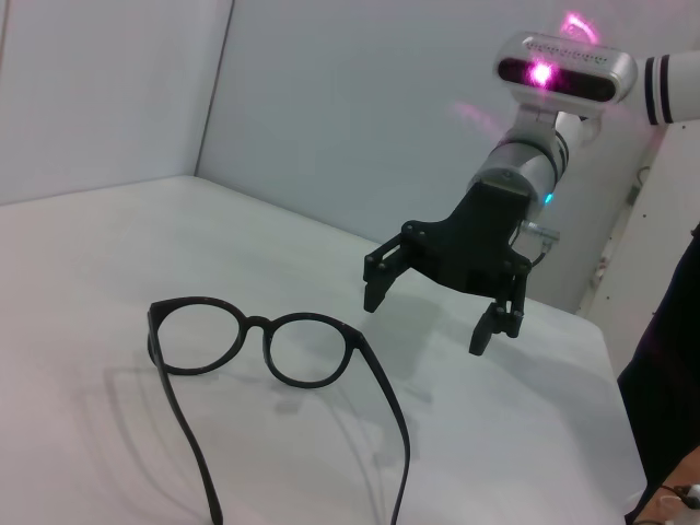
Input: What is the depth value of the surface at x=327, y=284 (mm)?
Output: Estimated at 679 mm.
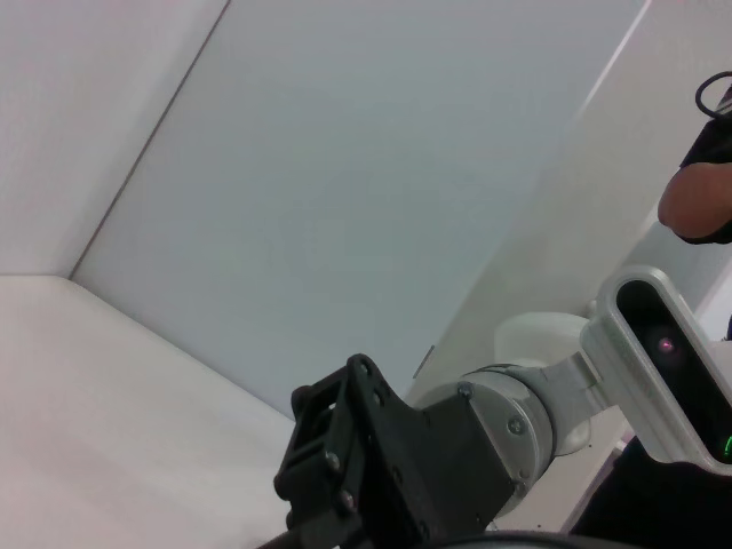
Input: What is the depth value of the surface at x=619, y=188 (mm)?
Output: Estimated at 1609 mm.
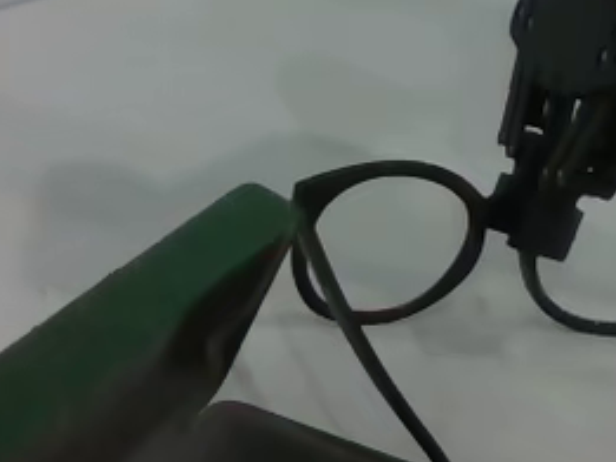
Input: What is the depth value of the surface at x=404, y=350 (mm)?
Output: Estimated at 443 mm.
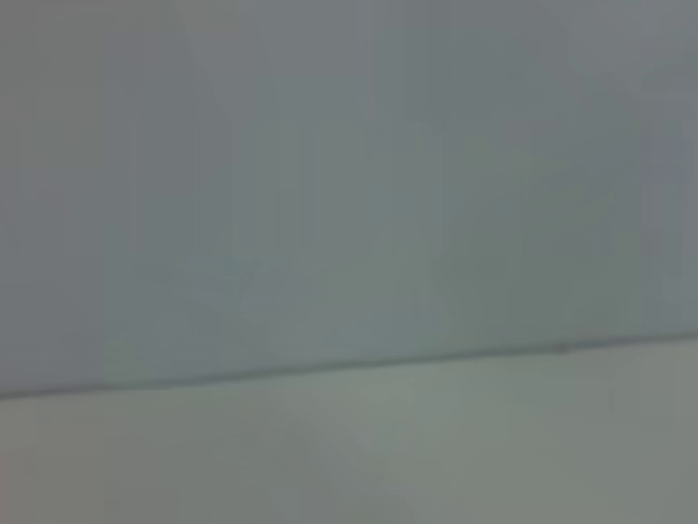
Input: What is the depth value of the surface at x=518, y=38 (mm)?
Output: Estimated at 348 mm.
